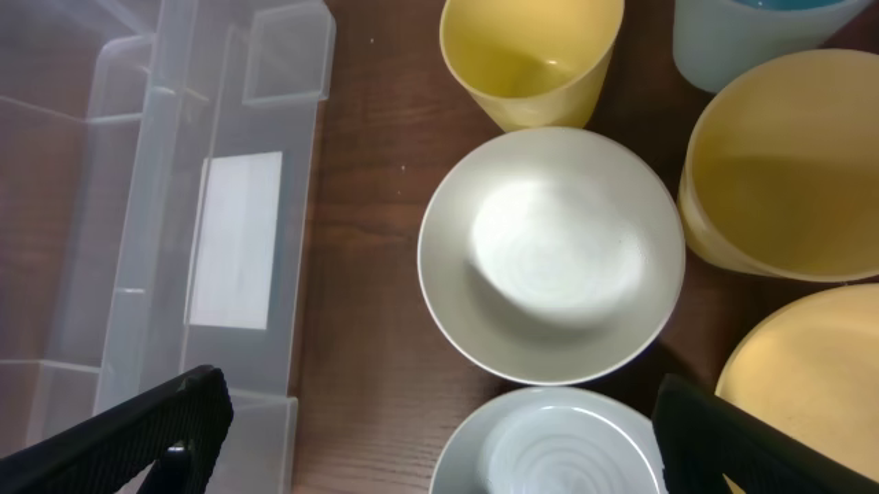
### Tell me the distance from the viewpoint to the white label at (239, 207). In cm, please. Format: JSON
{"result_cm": 31.9}

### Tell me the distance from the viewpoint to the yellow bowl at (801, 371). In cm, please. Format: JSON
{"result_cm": 20.0}

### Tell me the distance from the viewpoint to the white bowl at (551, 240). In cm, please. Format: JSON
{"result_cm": 24.5}

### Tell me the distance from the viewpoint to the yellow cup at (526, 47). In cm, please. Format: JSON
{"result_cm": 24.9}

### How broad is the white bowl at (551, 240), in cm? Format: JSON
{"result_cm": 11.8}

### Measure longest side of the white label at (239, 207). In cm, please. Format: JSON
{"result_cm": 12.2}

